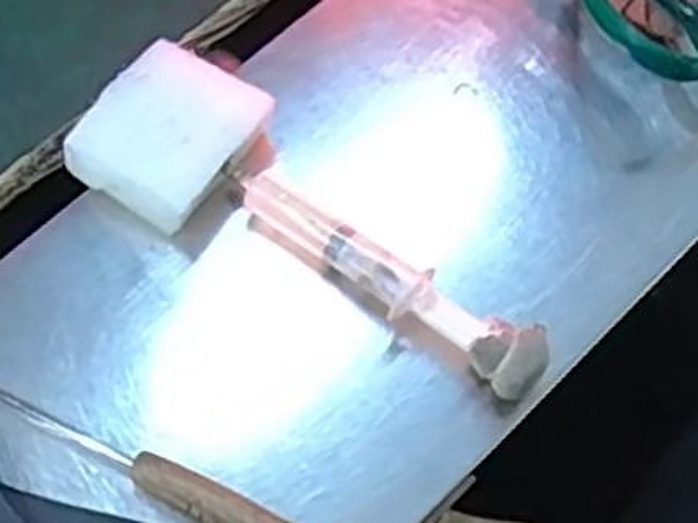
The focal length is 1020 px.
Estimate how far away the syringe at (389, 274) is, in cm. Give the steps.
Opposite edges: (239, 169), (537, 380)
Real size ≈ 14.5 cm
Size in pixels = √((537 - 239)² + (380 - 169)²) = 365 px
Distance from the camera = focal length × real size / size in pixels = 1020 × 14.5 / 365 = 40.5 cm
